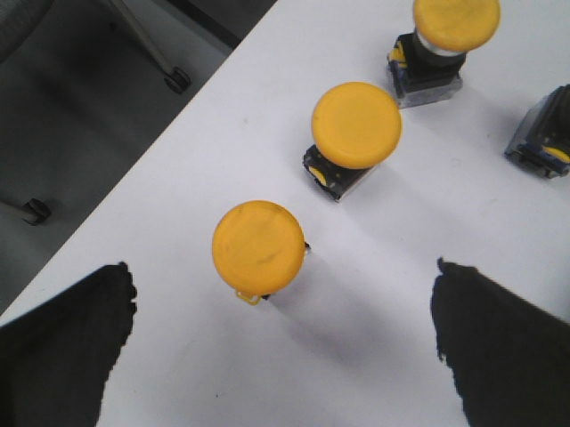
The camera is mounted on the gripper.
Q: Ignore everything else; how wide is the yellow button cap located at x=258, y=244 (centimeters)? No need to be exact. Reply in plain English.
A: Best guess: 4 cm.
